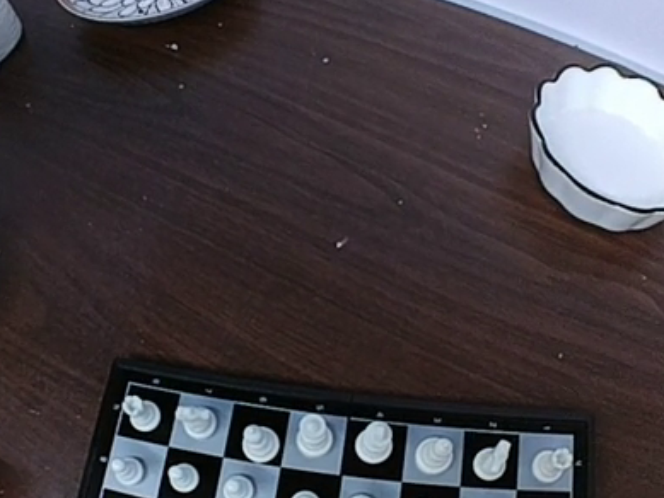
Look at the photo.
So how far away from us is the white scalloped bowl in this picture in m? 0.409 m.
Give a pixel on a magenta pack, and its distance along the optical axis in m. I can't tell, because I don't see any magenta pack.
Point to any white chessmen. (314, 434)
